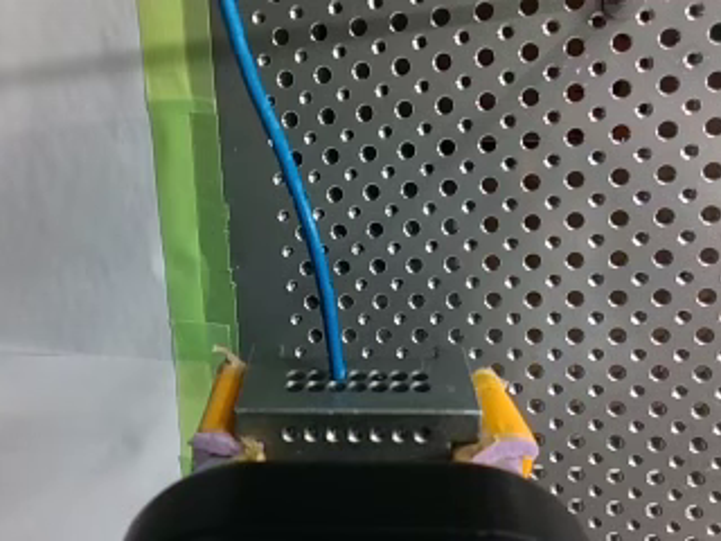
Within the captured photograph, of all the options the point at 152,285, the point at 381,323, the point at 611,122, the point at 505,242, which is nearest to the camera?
the point at 611,122

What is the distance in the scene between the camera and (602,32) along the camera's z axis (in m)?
0.311

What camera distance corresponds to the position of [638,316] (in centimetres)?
34.4

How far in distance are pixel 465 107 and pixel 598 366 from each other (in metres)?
0.149

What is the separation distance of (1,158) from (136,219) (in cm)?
9.9

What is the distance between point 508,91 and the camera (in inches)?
12.88

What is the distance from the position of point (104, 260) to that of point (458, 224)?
0.215 metres

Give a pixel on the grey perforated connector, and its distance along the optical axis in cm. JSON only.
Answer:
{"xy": [354, 418], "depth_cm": 11.3}

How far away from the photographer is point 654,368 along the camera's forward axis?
0.350 m

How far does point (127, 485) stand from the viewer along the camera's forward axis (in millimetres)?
449

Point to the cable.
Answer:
[305, 213]

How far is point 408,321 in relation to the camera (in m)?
0.369

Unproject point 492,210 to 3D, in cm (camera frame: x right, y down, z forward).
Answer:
(6.6, -3.0, 34.3)

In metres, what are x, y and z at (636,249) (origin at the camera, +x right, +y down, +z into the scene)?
(0.134, -0.010, 0.333)

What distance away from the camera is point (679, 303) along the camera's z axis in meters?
0.335

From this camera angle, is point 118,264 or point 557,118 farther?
point 118,264

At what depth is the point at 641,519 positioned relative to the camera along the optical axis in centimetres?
37.0

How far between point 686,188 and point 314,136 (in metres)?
0.183
